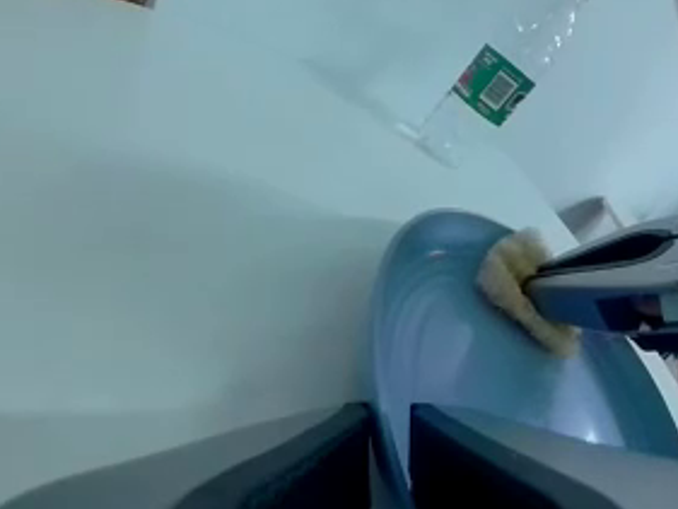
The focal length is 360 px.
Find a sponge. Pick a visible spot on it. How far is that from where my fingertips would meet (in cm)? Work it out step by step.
Where the fingertips would meet: pixel (408, 407), depth: about 11.0 cm
Sponge: pixel (512, 281), depth: about 22.1 cm
Ahead = object depth - fingertip depth = 22.1 - 11.0 = 11.1 cm
Right of the fingertips: about 7.3 cm
Down from the fingertips: about -2.8 cm
Total distance = sqrt(ahead^2 + right^2 + down^2) = sqrt(11.1^2 + 7.3^2 + (-2.8)^2) = 13.6 cm
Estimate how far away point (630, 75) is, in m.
0.896
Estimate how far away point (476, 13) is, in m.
0.364
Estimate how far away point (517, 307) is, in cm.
21.6
